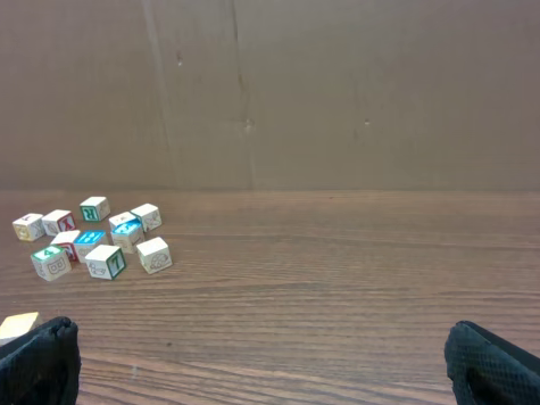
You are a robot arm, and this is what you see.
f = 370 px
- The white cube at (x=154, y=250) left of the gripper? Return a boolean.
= true
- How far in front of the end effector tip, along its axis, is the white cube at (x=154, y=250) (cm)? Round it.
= 30
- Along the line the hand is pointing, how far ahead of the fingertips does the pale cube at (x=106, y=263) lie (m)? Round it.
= 0.29
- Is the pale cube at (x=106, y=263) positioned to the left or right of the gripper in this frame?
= left
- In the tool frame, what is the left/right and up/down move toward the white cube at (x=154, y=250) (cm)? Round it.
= 14 left, 16 down
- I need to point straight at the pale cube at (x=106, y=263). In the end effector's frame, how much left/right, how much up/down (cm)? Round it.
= 20 left, 17 down
